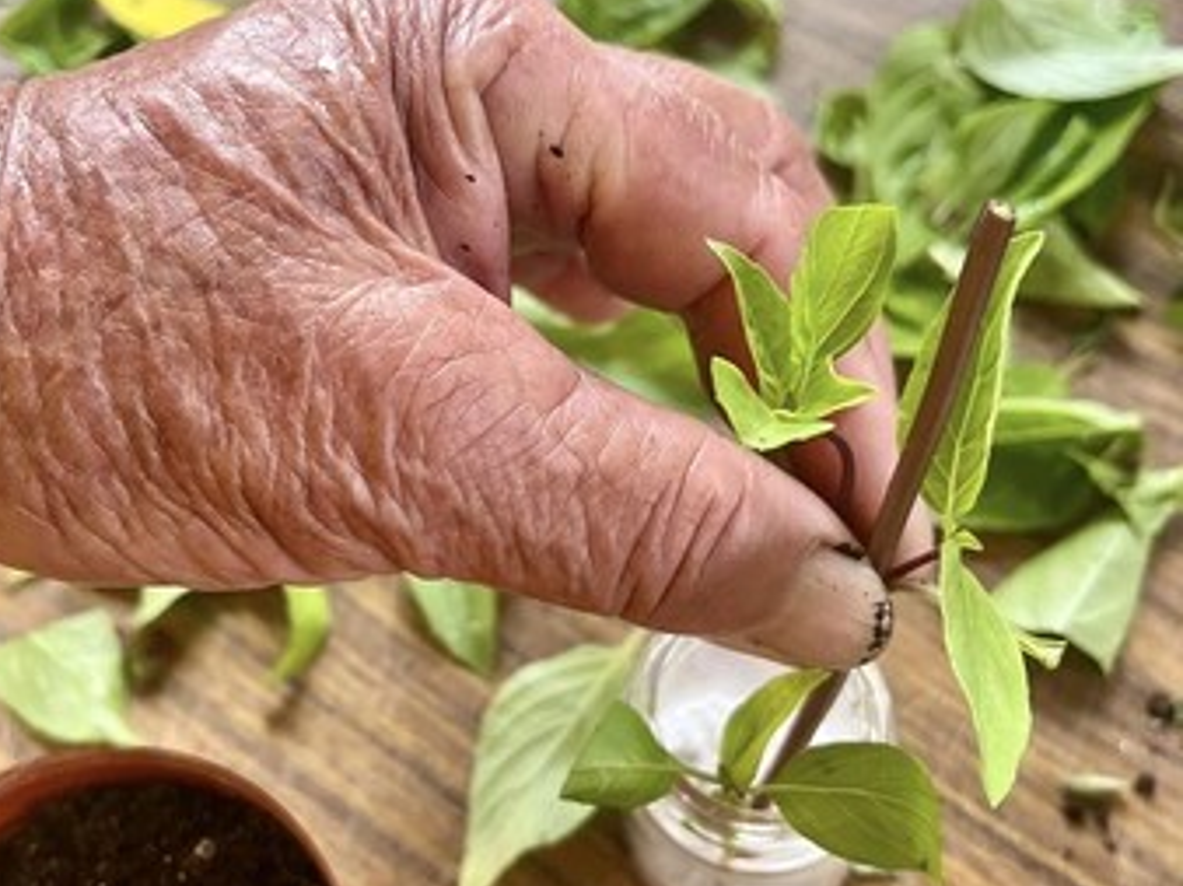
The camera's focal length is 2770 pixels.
Q: How far back from the lens is the green leaf at (971, 397) (millimetres)?
A: 340 millimetres
Q: How much more remote from the camera is the spot at (1006, 15) than the brown woody stem at (922, 435) (millimetres)?
A: 200 millimetres
Q: Find the distance between the small glass jar and the camera. [millimetres]
A: 450 millimetres
Q: Could you estimate how far the spot at (652, 674) is from the camera (millimetres)?
A: 473 millimetres
